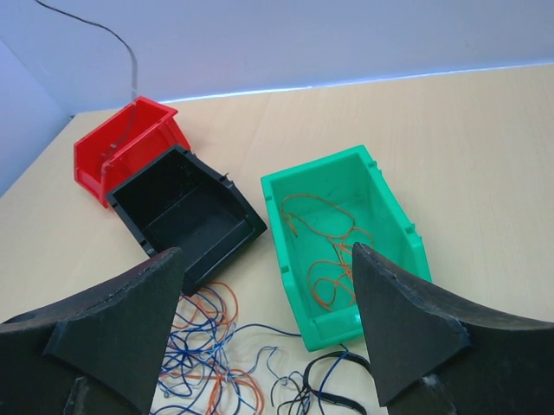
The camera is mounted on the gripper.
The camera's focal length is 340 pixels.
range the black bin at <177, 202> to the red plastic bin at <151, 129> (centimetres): 11.9
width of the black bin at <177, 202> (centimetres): 12.1
